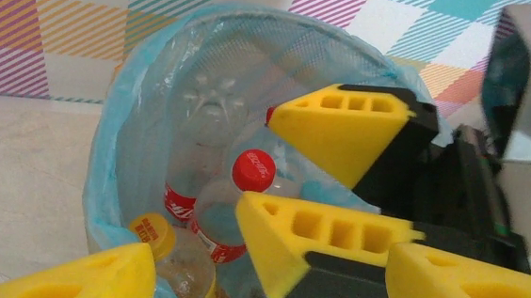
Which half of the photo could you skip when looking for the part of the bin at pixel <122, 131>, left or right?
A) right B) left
A
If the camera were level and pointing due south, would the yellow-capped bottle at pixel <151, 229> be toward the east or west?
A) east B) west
A
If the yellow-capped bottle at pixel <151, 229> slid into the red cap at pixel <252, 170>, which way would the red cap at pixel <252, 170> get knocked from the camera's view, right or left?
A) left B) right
B
